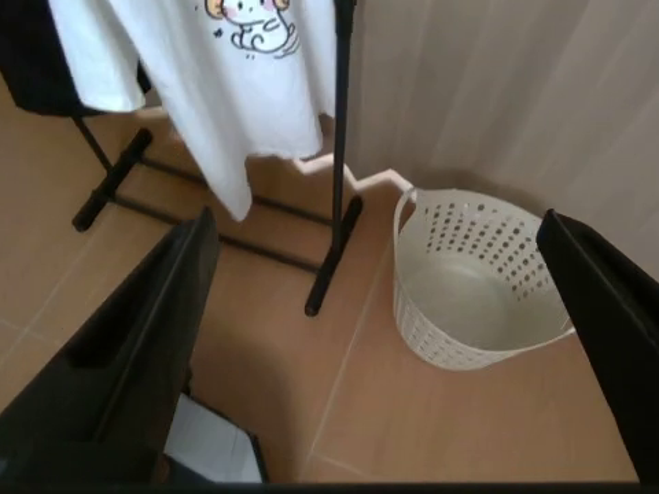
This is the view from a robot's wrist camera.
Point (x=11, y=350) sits 114.9 centimeters from the camera.
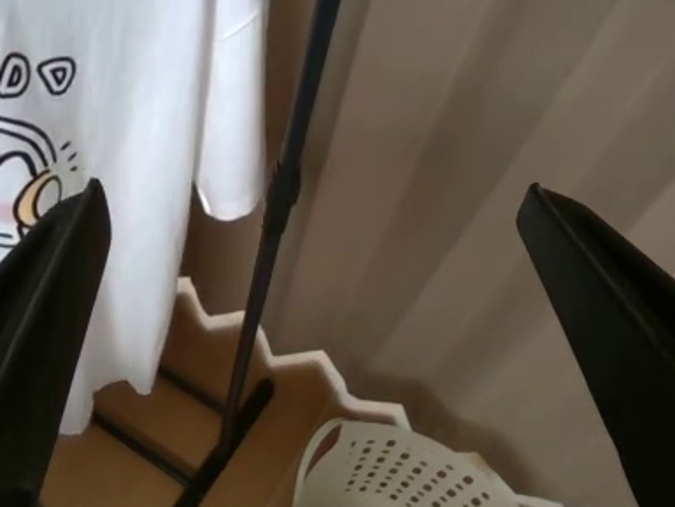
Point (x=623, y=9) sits 55.3 centimeters from the camera.
